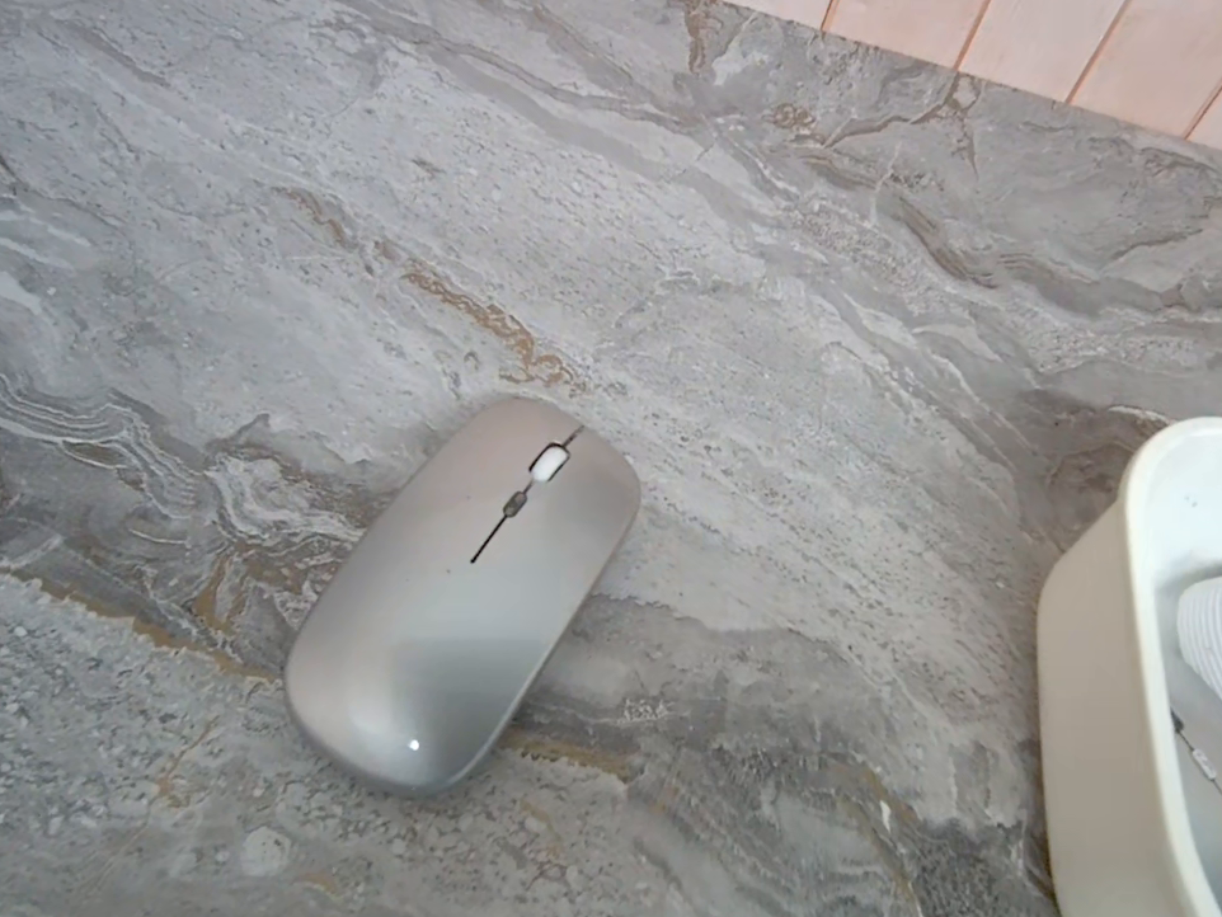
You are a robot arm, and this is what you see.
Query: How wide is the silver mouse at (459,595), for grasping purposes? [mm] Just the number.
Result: 55
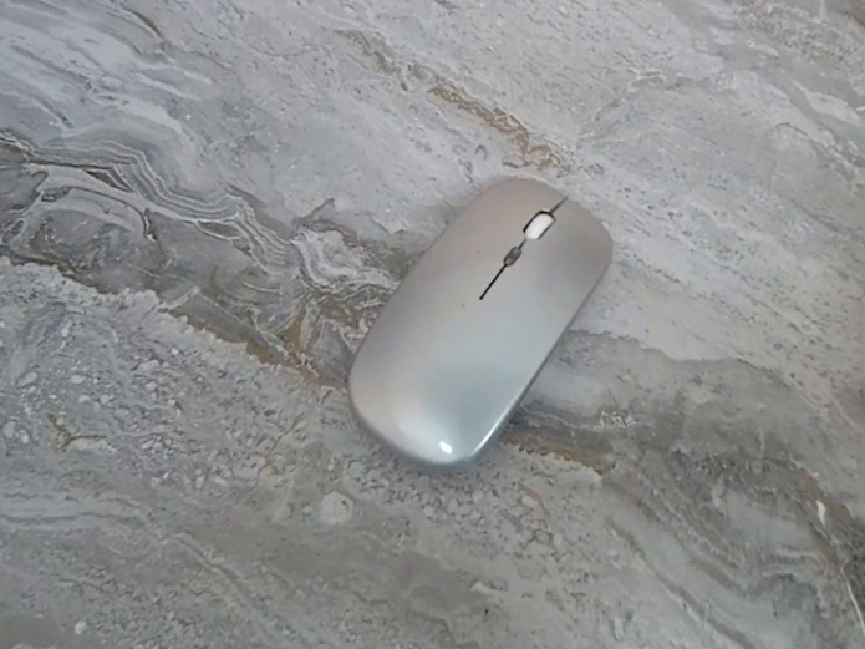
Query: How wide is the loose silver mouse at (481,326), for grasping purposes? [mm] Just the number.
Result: 54
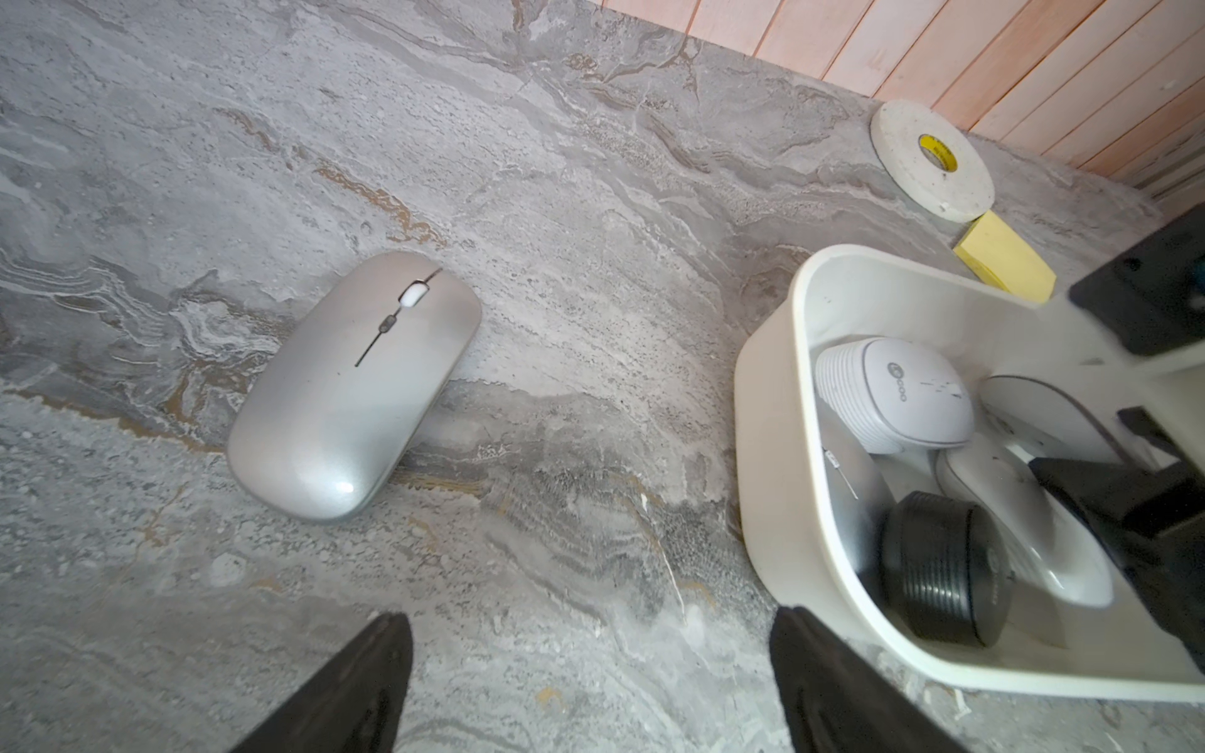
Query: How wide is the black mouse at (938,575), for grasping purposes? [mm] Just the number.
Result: 54
